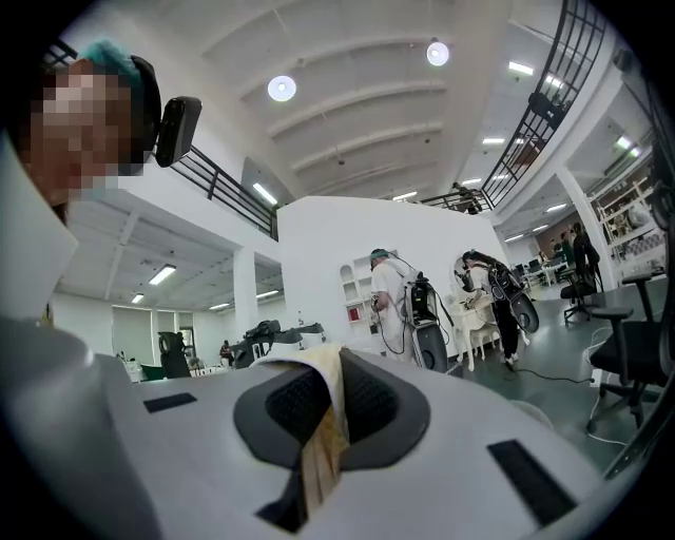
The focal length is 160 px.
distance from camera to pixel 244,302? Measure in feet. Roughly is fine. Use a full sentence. From where the picture was taken, pixel 244,302 is about 6 feet away.
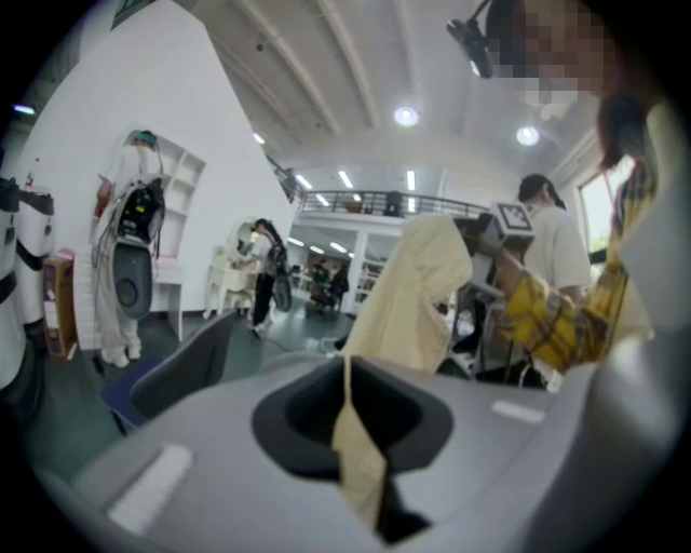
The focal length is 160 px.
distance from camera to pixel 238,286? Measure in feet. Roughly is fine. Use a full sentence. From where the picture was taken, pixel 238,286 is about 6 feet away.
